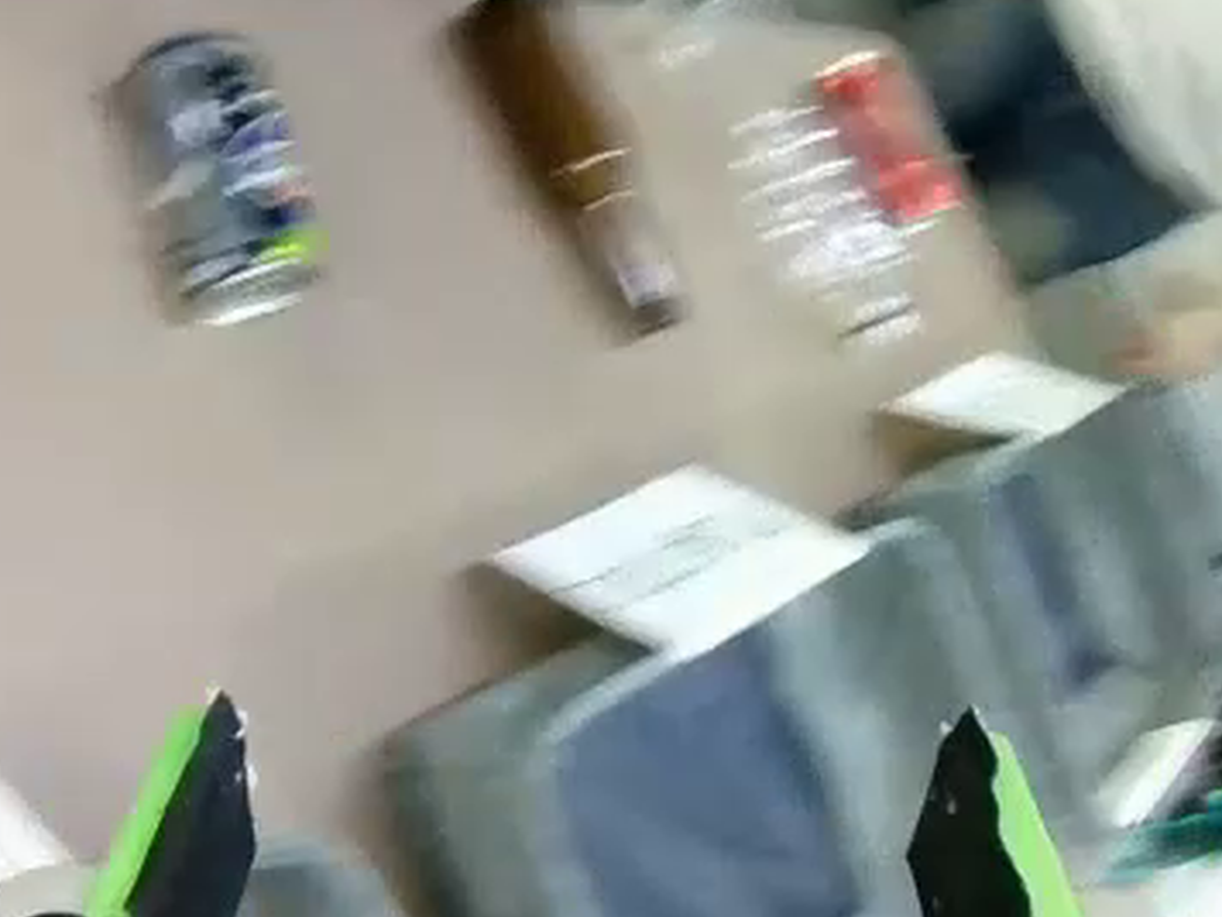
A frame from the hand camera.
(1) the dark can at (200,104) how wide
Measure in centimetres. Just the number.
Solution: 6.3
(2) Okay, and how long is the dark can at (200,104) in centimetres? Just the number.
Solution: 11.8
